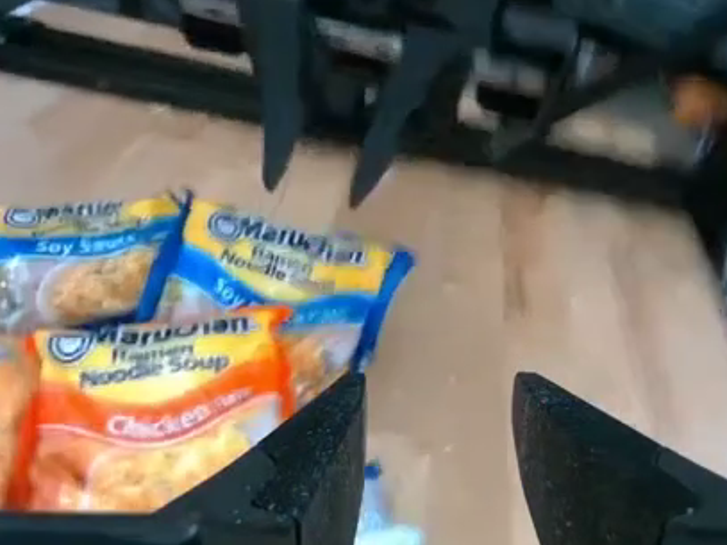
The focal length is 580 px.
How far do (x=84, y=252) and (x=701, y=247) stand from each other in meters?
0.52

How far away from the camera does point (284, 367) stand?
11.79 inches

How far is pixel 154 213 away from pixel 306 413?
32.4 cm

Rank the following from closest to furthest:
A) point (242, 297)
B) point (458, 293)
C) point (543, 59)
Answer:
point (543, 59) → point (242, 297) → point (458, 293)

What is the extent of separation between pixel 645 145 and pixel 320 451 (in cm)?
69.7

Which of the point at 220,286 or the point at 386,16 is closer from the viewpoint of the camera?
the point at 386,16

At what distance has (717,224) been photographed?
528 millimetres

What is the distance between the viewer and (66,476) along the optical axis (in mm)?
254

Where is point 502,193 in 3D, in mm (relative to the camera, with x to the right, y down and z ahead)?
(132, -74, 546)

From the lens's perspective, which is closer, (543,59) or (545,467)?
(545,467)

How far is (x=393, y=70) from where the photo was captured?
265 millimetres

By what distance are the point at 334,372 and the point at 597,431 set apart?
0.845 ft

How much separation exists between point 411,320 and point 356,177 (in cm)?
15.8

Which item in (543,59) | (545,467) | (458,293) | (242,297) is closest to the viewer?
(545,467)

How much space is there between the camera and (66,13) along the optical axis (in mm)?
672

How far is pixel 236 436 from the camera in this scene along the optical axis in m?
0.27

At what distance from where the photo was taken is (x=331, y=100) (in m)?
0.54

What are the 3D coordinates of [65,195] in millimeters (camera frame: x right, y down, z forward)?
(-229, -59, 453)

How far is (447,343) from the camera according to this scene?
0.39 meters

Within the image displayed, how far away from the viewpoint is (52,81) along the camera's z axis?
1.886ft

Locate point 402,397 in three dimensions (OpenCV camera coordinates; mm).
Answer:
(24, 77, 353)

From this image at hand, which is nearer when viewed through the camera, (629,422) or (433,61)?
(433,61)

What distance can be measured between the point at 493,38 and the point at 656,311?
300 millimetres
